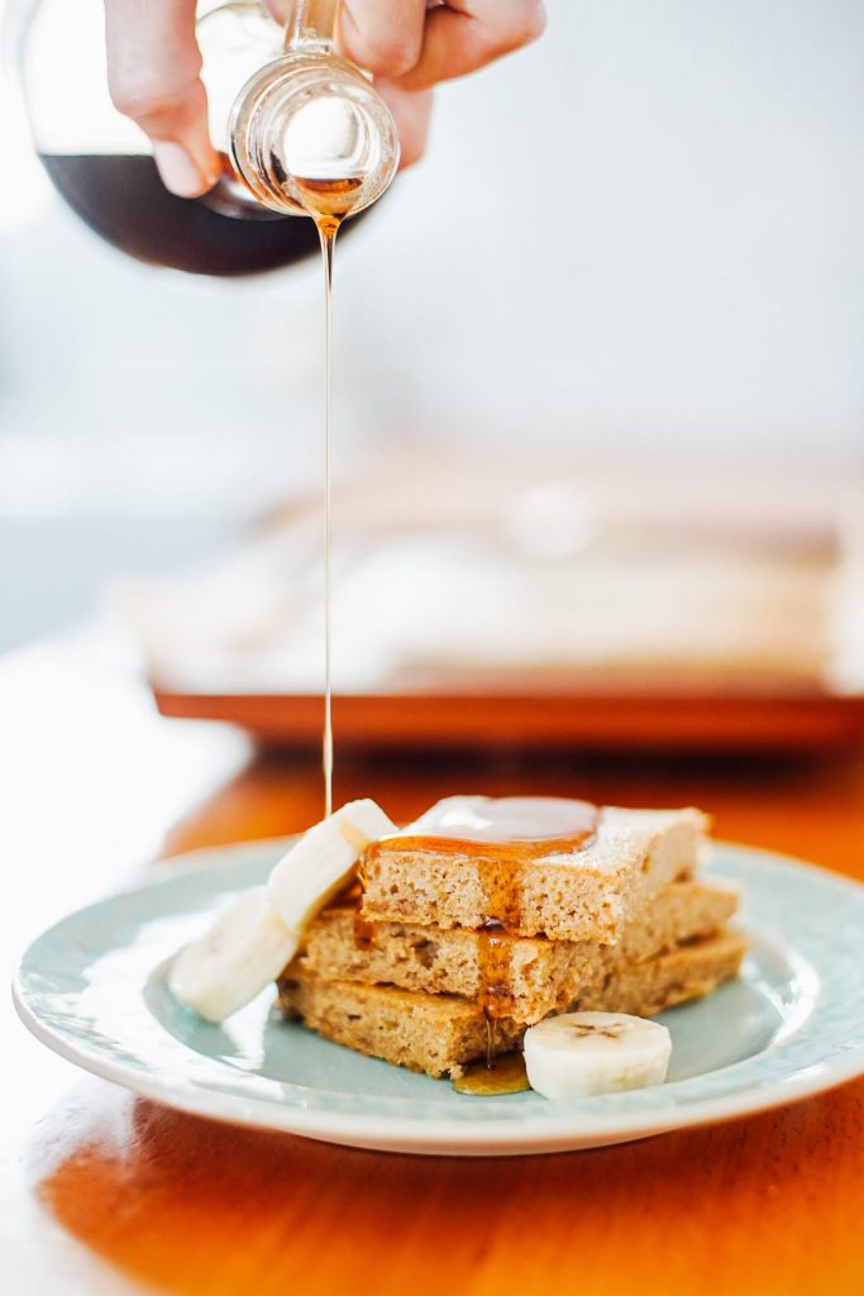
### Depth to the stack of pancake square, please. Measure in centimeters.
48.5 centimeters

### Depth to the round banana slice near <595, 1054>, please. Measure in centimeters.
45.2 centimeters

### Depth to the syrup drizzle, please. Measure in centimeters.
49.7 centimeters

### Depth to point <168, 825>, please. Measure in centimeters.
66.0 centimeters

